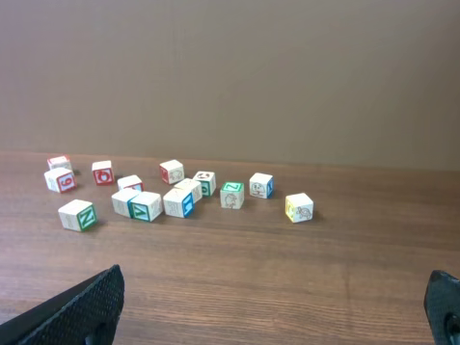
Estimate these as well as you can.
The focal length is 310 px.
<question>If this photo were placed immediately to the left of another photo, would the small pale cube at [300, 204] be closer to the join than to this photo's outer edge?
[A] yes
[B] no</question>
<answer>A</answer>
<question>Scanning the photo from the right edge inward, does the pale wooden cube at [77, 213] show up earlier than the small pale cube at [300, 204]?
[A] yes
[B] no</question>
<answer>B</answer>
<question>Say the pale wooden cube at [77, 213] is blown leftward. Does it drift toward the edge or the middle of the image?
[A] the edge
[B] the middle</question>
<answer>A</answer>
